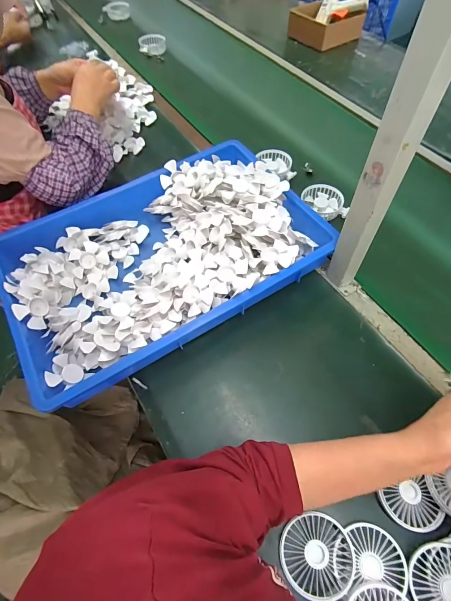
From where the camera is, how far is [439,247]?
606mm

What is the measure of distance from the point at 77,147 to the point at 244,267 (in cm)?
44.1

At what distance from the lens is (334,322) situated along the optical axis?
552 mm

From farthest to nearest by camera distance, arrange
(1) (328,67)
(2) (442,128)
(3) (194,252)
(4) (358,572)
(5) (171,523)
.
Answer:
(1) (328,67) → (2) (442,128) → (3) (194,252) → (4) (358,572) → (5) (171,523)

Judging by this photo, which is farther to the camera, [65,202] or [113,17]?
[113,17]

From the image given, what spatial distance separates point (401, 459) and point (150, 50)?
1.370 m

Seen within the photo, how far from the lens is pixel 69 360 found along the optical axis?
1.701 ft

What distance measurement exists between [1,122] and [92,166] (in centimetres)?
16.8

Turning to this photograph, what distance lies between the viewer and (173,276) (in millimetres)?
536

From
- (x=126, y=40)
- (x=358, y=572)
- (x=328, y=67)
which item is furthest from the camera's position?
(x=126, y=40)

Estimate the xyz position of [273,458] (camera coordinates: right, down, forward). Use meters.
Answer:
(0.057, 0.188, 0.361)

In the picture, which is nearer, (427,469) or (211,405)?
(427,469)

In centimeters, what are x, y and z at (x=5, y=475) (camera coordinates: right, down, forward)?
(-61.1, 48.9, 86.1)

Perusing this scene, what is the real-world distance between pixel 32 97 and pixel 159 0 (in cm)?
95.2

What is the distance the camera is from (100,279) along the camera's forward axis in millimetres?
601

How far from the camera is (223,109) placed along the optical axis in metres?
0.953

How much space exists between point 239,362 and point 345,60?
1.113 m

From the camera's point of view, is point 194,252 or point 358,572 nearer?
point 358,572

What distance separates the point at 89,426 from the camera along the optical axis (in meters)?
0.979

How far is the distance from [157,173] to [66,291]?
304 millimetres

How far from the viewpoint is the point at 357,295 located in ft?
1.900

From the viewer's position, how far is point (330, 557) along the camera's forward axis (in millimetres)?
375

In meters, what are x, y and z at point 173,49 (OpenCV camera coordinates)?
(-0.179, -0.877, 1.158)
